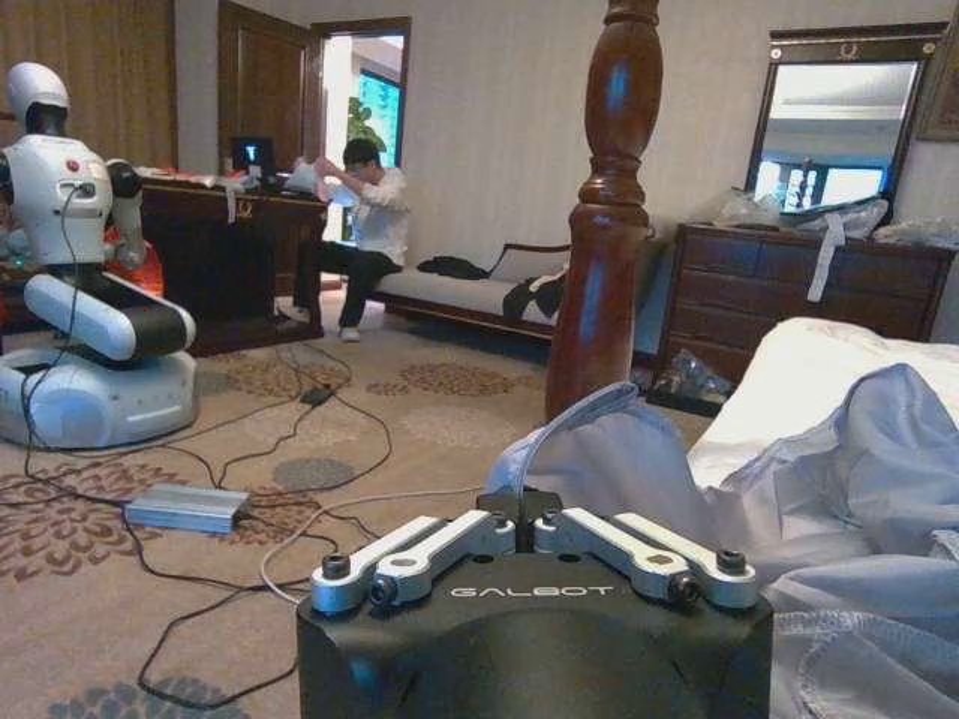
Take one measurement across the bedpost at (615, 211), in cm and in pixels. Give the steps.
Actual size ≈ 7.9 cm
Edge pixels: (578, 206), (646, 215)
Size in the image = √((646 - 578)² + (215 - 206)²) = 69 px
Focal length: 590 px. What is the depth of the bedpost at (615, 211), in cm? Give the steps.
Depth = focal length × actual size / size in the image = 590 × 7.9 / 69 = 67.6 cm
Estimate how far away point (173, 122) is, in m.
4.412
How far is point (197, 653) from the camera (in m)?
1.054
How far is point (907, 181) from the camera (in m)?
2.918
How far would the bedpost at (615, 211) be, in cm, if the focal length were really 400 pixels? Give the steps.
Depth = focal length × actual size / size in the image = 400 × 7.9 / 69 = 45.8 cm
